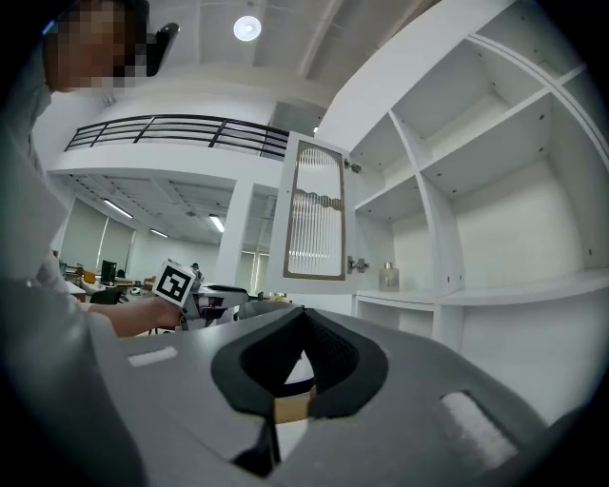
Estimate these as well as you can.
Distance (the surface at <191, 301>, the surface at <251, 340>): 25.1 cm
the surface at <344, 113> distance to camera: 116.5 cm
the surface at <251, 340> or the surface at <301, 252> farther away: the surface at <301, 252>
the surface at <393, 317> ↔ the surface at <301, 252> distance: 46.2 cm
